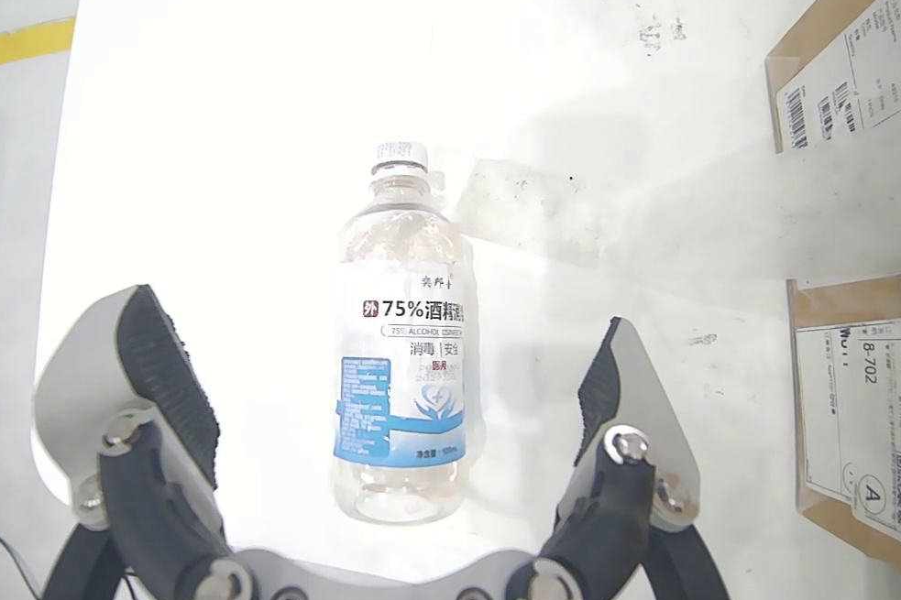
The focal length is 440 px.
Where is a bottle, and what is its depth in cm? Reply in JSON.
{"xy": [400, 442], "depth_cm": 18.4}
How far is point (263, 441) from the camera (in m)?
0.27
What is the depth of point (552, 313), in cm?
23.6
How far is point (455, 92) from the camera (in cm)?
25.4
